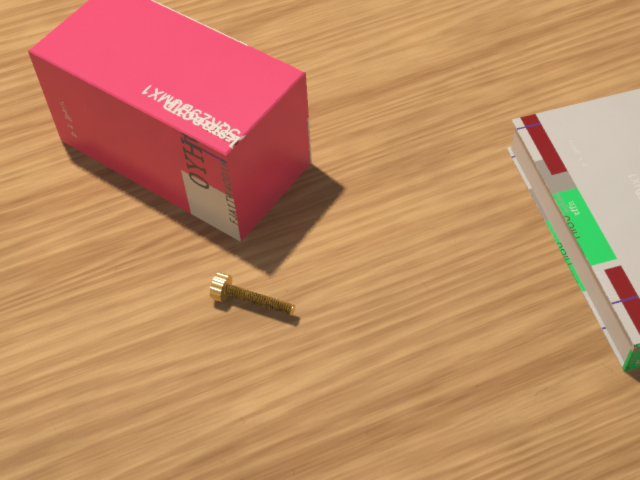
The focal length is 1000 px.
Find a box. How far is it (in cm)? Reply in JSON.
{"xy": [177, 108], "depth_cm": 49.0}
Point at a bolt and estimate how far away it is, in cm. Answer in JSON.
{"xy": [227, 288], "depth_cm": 50.2}
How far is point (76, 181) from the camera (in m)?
0.559
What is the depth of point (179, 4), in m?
0.642
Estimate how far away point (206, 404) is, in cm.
47.5
